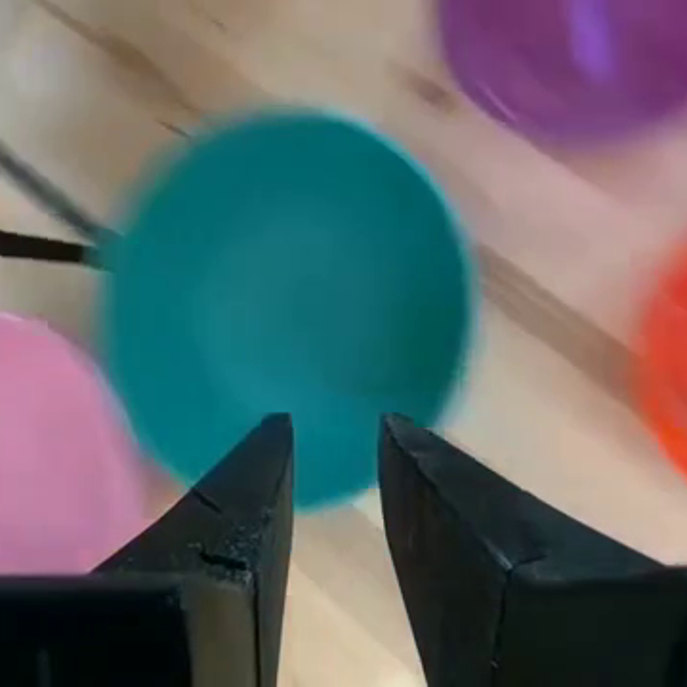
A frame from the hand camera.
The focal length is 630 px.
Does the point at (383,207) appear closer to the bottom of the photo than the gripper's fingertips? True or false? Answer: false
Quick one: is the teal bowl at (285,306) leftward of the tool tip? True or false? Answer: true
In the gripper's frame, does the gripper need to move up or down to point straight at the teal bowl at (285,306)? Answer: down
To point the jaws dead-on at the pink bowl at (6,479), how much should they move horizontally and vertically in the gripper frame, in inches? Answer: 6.4 in to the left, 5.2 in down
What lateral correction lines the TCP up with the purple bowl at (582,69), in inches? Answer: 4.2 in to the right
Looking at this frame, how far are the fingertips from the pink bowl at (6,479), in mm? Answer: 288 mm
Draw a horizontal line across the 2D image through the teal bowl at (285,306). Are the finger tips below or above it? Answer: below
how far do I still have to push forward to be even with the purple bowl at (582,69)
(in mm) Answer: 175 mm
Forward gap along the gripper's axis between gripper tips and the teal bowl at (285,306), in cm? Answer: 18.2 cm
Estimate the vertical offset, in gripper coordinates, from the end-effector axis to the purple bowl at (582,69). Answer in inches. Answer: 2.8 in up
